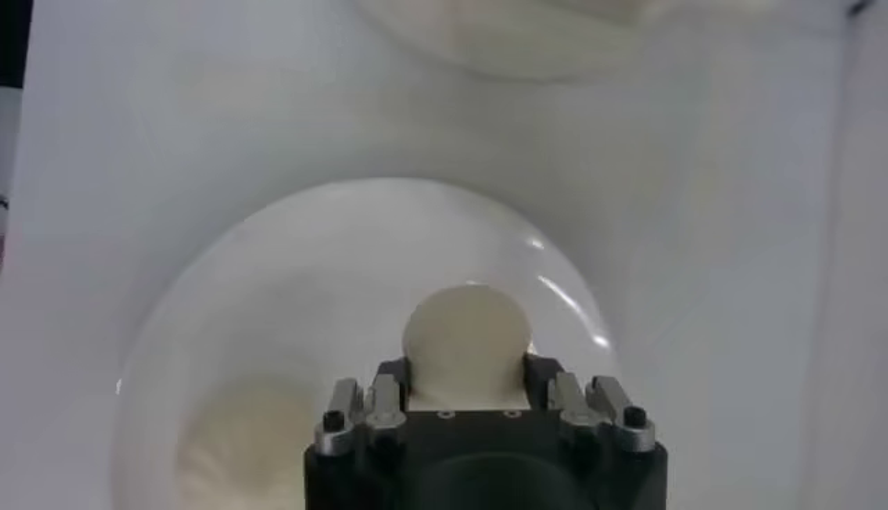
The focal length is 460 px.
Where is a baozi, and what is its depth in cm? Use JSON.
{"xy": [468, 340], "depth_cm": 22.6}
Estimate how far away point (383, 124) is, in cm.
30.4
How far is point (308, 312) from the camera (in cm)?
28.6
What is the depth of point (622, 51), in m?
0.348
